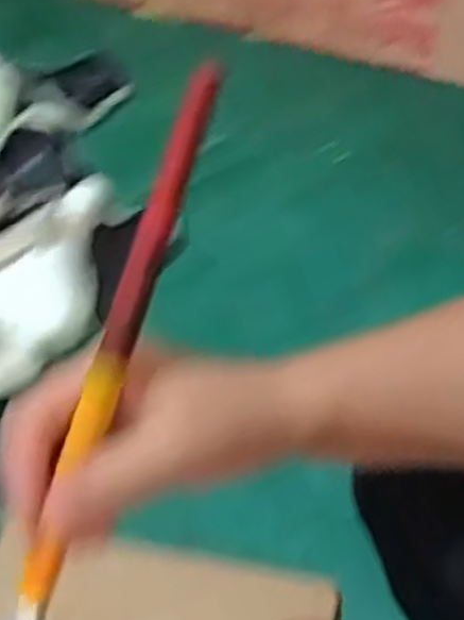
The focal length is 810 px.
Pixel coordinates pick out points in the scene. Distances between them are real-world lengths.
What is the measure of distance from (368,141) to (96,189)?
50.1cm

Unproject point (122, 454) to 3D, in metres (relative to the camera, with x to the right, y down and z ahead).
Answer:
(-0.041, 0.054, 0.307)

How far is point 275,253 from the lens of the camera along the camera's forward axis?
1.206 m

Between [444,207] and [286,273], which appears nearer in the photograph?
[286,273]

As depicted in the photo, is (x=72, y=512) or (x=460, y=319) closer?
(x=72, y=512)

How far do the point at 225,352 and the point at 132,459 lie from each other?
811 millimetres

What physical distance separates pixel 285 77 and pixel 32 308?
26.56 inches

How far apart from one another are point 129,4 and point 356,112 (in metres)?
0.687

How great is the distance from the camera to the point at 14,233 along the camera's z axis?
1066 millimetres

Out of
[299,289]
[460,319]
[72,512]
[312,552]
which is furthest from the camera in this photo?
[299,289]

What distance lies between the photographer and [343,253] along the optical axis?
1.250m

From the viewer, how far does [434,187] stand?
1.337 metres

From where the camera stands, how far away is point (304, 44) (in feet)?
5.091

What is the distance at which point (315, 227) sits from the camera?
4.170 ft

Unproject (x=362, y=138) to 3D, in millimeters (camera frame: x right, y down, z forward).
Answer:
(224, -293, 1373)

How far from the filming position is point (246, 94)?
147.2cm

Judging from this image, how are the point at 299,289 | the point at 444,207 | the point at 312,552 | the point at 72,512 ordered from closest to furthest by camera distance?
the point at 72,512, the point at 312,552, the point at 299,289, the point at 444,207

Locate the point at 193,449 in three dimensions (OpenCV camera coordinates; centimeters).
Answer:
(-1.5, 5.5, 31.9)

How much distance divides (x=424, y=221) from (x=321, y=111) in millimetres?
279

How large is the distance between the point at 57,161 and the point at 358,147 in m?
0.497

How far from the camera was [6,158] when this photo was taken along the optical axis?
1197 mm

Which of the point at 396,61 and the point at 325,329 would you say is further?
the point at 396,61

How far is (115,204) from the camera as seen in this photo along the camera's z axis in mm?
1193
